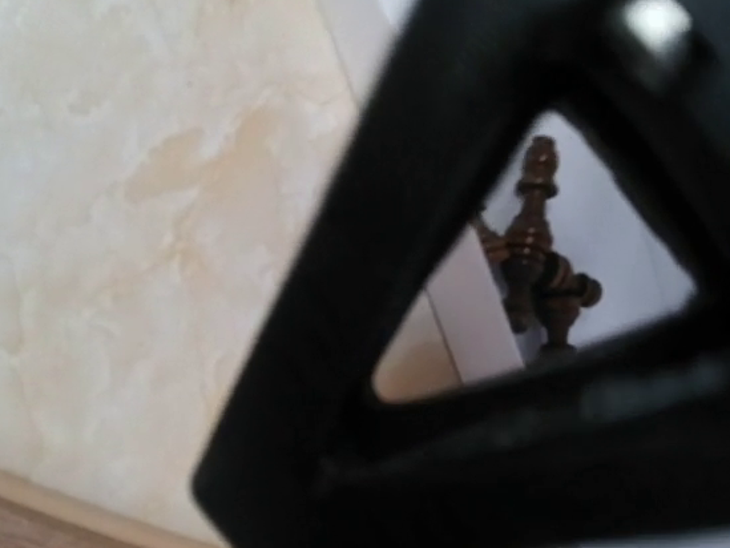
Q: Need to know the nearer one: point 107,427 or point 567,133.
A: point 107,427
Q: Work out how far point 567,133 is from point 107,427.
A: 187 millimeters
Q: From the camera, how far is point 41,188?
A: 175 millimeters
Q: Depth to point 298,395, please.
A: 63 millimeters
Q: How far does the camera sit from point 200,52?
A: 194 millimeters
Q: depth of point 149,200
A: 188 millimeters
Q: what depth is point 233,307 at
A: 196 millimeters
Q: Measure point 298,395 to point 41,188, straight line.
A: 144 millimeters
